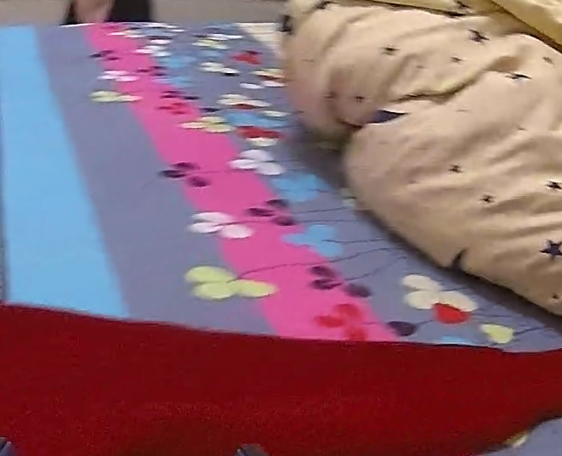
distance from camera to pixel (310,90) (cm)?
78.6 cm
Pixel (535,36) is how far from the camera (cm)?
66.4 cm
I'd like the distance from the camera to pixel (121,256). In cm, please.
59.6 cm
